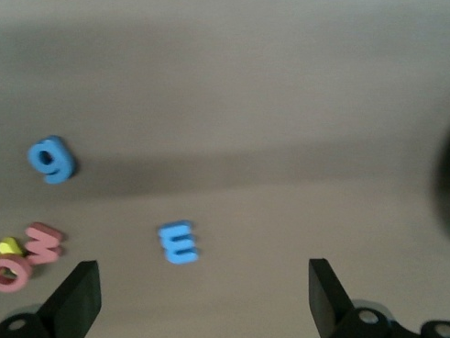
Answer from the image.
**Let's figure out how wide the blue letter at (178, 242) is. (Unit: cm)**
Close to 3 centimetres.

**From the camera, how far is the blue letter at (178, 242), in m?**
Somewhere near 0.29 metres.

